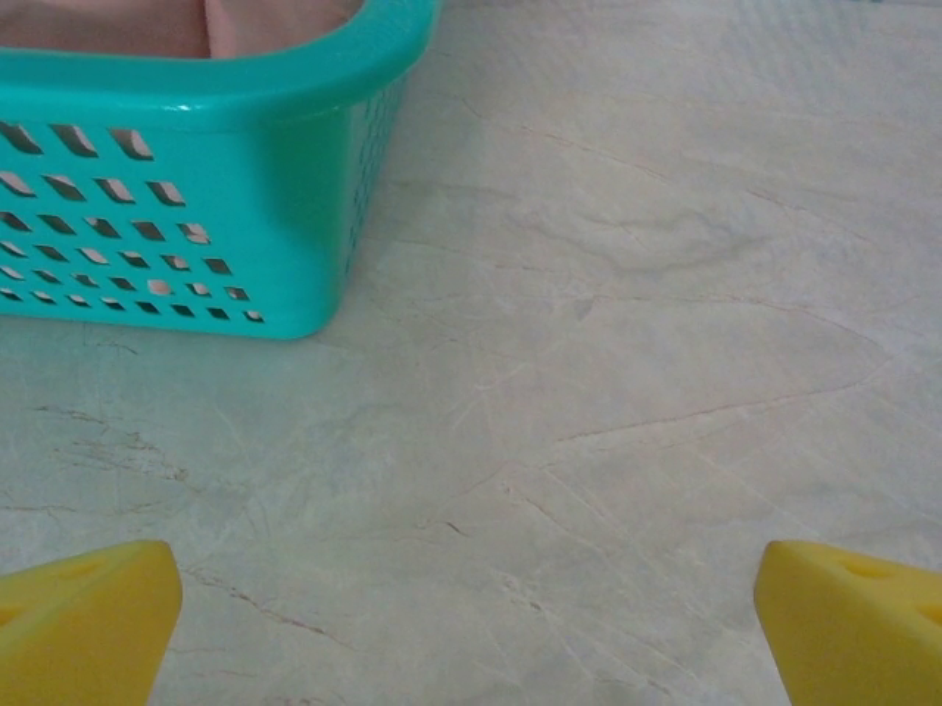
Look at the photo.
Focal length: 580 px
- Along the direction of approach, how far does the basket at (181, 194) lie ahead of the tips? No need to be exact.
- 5 cm.
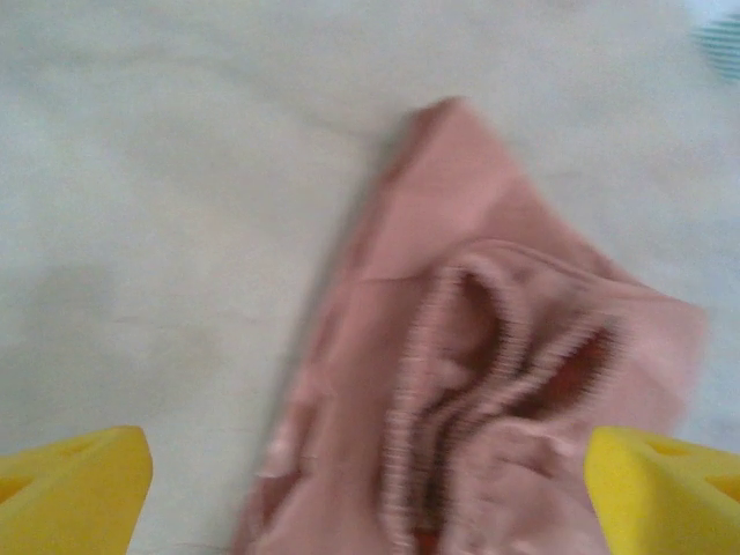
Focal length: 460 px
- Along the direction of approach, how far does the pink cloth at (481, 338) lie ahead of the tips? No need to be exact.
- 13 cm.
